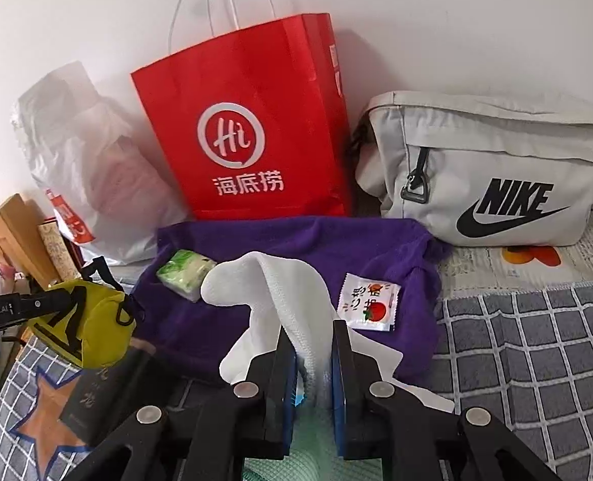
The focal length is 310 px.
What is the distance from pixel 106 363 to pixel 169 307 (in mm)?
174

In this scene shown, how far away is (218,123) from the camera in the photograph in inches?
13.20

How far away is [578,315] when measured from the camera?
0.223 metres

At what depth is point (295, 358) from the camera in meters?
0.100

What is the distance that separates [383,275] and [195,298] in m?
0.221

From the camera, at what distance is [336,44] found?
1.165 ft

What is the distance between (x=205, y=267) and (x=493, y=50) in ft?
1.562

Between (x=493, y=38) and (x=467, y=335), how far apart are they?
0.377 m

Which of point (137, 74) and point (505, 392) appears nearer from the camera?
point (505, 392)

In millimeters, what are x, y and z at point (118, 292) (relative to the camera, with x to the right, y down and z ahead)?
(-146, 41, 224)

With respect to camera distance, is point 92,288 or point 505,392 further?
point 92,288

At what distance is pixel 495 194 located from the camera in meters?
0.283

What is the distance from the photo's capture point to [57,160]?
0.320 metres

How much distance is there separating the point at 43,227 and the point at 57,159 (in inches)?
23.66

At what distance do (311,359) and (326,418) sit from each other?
0.022 m

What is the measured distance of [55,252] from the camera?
2.465 ft

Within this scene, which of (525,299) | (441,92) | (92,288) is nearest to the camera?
(92,288)

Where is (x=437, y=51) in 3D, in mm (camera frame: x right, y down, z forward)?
(181, -252, 328)

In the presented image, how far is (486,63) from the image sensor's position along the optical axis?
31.5 cm

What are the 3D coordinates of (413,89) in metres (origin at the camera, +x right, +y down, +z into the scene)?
(0.156, -0.207, 0.370)

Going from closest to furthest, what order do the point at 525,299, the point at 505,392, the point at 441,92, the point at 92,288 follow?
the point at 505,392
the point at 92,288
the point at 525,299
the point at 441,92

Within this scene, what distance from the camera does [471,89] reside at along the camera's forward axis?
345mm

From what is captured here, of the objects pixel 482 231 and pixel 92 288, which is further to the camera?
pixel 482 231
